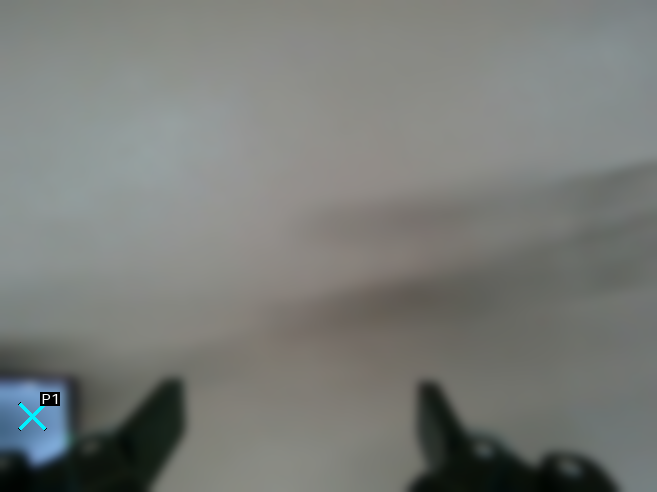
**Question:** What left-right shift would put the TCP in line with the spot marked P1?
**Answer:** left 239 millimetres

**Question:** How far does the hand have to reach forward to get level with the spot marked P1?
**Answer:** 160 millimetres

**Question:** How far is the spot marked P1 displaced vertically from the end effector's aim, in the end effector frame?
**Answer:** down 102 millimetres

